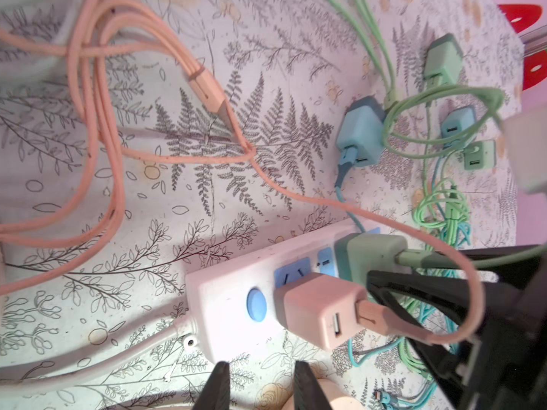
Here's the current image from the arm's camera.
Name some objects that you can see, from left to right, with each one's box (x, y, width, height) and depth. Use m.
- white power strip: [185, 219, 173, 144]; 0.156 m
- blue charging cable: [334, 146, 32, 87]; 0.229 m
- blue usb charger: [336, 96, 49, 71]; 0.225 m
- green charging cable: [412, 178, 58, 68]; 0.307 m

